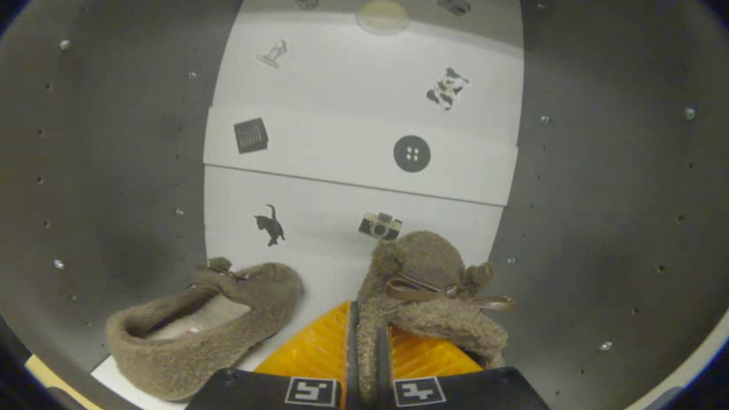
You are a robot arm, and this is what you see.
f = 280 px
Q1. From this vantage point, how far off is the cabinet floor at x=329, y=237? Reply in plain English.
A1. The distance between the lens and the cabinet floor at x=329, y=237 is 304 millimetres.

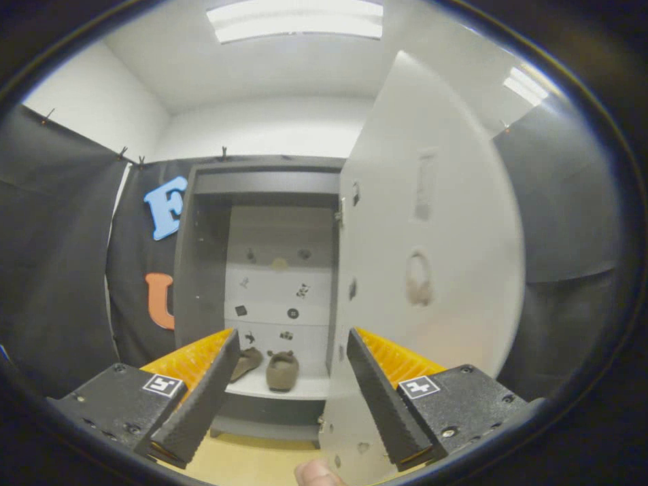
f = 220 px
Q2. From this vantage point, how far off is point x=256, y=130? Reply in plain English.
A2. The distance between the lens and point x=256, y=130 is 1369 millimetres.

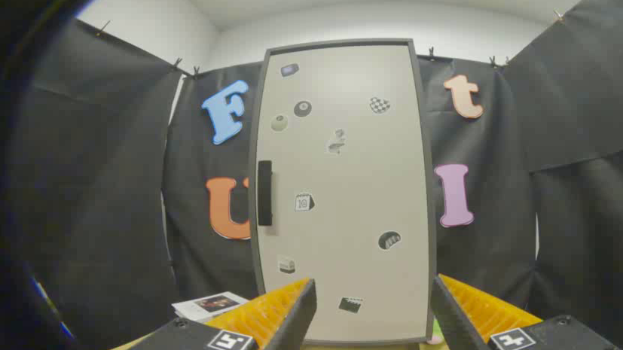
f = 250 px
Q3. From this vantage point, how far off is the shoe cabinet at x=345, y=190? Reply in plain English.
A3. The distance between the lens and the shoe cabinet at x=345, y=190 is 498 millimetres.

